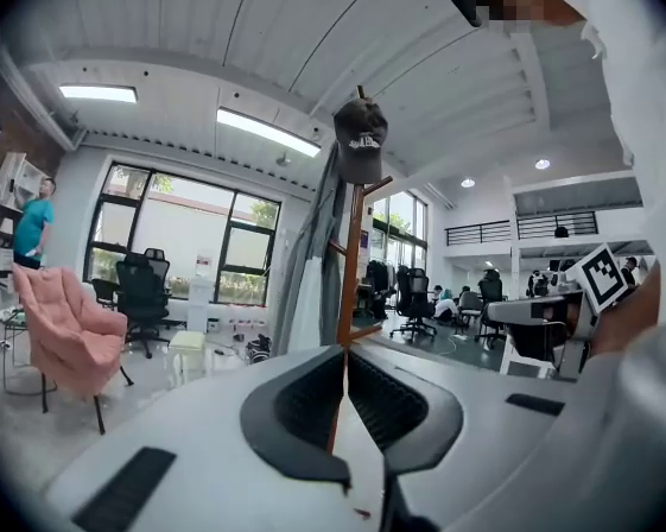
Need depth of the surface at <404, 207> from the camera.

5.93 m.

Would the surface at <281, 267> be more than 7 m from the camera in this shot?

Nope.

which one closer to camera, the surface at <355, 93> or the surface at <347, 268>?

The surface at <347, 268>.

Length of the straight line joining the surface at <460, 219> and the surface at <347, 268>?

7.47 m.

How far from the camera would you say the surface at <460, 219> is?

5.85 m.

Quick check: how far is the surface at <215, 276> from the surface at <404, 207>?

5.99 m.

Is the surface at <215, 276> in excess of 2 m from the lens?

Yep.

